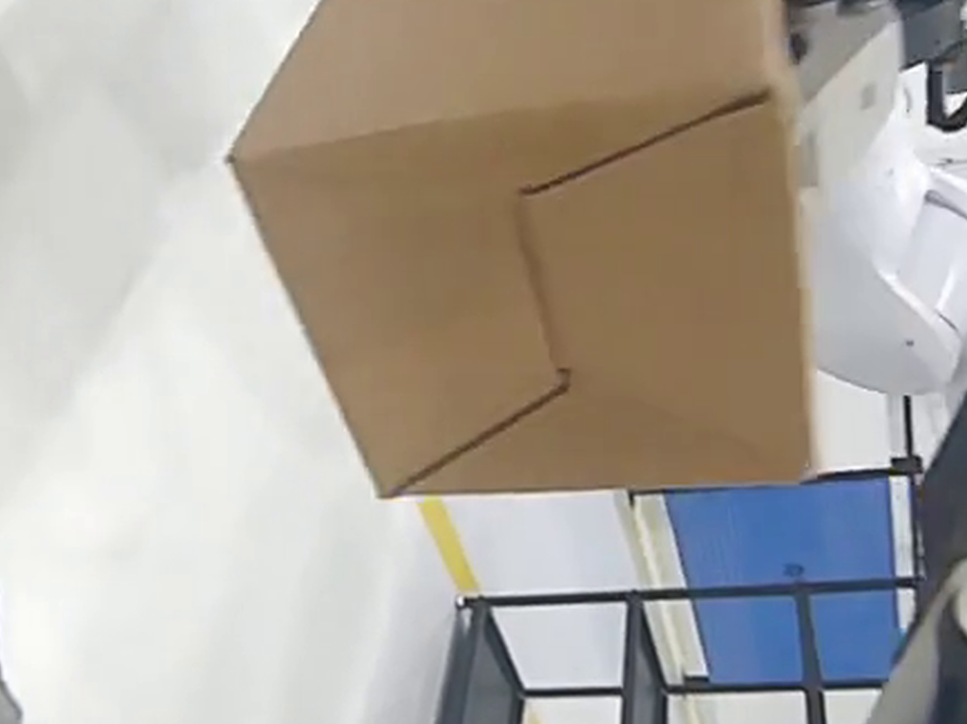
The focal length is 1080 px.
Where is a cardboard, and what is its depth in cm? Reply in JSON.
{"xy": [519, 182], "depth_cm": 15.4}
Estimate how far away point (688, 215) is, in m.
0.151
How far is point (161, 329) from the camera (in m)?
0.340
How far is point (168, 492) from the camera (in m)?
0.336
